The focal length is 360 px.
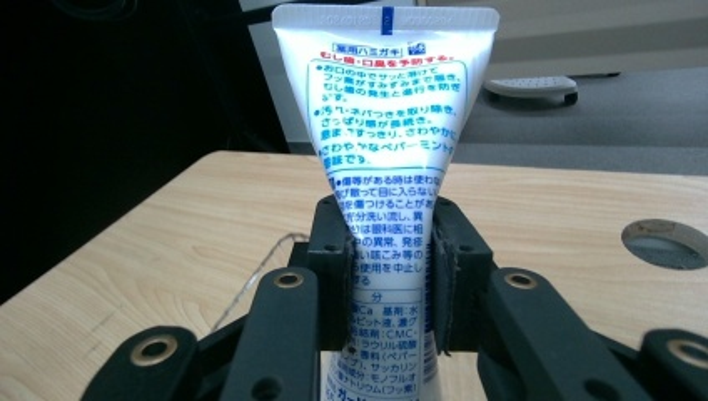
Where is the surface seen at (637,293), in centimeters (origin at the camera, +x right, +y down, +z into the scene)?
(17.6, 5.8, 22.3)

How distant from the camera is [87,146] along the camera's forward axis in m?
1.042

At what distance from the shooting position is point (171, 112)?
4.149ft

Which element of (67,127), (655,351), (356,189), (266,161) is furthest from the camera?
(67,127)

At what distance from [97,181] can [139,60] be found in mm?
404

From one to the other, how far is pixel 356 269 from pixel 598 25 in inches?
49.44

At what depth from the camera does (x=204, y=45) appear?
4.080 ft

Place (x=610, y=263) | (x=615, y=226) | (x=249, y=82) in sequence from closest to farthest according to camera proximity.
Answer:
(x=610, y=263) < (x=615, y=226) < (x=249, y=82)

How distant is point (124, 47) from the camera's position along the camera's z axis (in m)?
1.108

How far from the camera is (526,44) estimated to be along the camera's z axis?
3.660 feet

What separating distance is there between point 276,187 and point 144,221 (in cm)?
16.9

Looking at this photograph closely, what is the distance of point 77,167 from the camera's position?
40.25 inches

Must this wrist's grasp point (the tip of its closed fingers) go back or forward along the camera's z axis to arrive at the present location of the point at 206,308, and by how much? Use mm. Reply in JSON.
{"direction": "forward", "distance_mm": 187}

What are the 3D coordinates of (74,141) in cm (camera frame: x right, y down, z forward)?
(-78.2, -16.5, 101.0)

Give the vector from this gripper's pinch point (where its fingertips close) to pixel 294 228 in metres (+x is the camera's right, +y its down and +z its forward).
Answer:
(-0.067, 0.021, 0.248)

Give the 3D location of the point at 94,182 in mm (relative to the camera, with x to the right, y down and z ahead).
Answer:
(-765, -51, 1064)

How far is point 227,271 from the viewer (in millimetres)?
329

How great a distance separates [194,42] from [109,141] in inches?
17.07

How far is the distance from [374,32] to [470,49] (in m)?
0.024

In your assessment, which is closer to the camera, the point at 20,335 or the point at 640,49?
the point at 20,335

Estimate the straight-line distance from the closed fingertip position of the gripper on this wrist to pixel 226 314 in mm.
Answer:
224

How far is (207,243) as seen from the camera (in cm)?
37.3

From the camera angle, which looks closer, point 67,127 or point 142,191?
point 67,127

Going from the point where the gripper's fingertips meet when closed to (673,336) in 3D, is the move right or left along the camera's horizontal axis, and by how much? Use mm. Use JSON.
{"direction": "right", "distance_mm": 41}

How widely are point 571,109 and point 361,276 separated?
182.6cm

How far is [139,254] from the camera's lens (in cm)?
38.5

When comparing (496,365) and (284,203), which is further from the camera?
(284,203)
